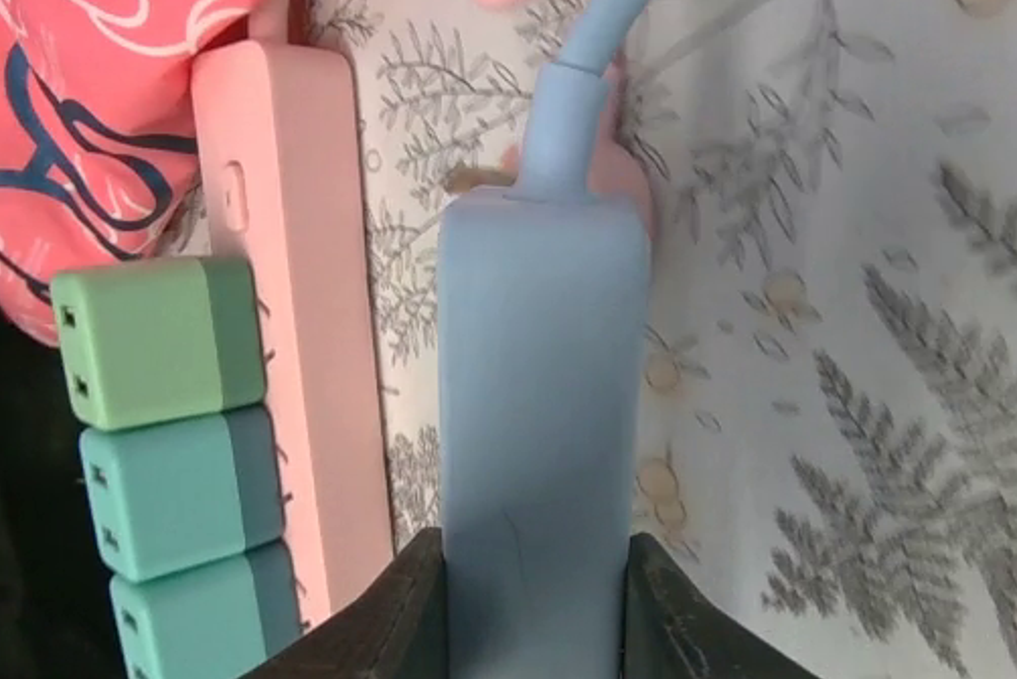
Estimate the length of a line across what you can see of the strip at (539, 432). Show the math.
True size: about 2.7 cm
Opposite edges: (440, 425), (633, 440)
Apparent size = sqrt((633 - 440)^2 + (440 - 425)^2) = 194 px
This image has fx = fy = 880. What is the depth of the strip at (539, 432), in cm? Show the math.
Distance = focal length * true size / apparent size = 880 * 2.7 / 194 = 12.2 cm
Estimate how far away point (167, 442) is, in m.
0.23
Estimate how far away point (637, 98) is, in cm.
17.3
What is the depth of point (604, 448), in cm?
12.0
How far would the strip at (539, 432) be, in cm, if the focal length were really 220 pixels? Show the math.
Distance = focal length * true size / apparent size = 220 * 2.7 / 194 = 3.1 cm
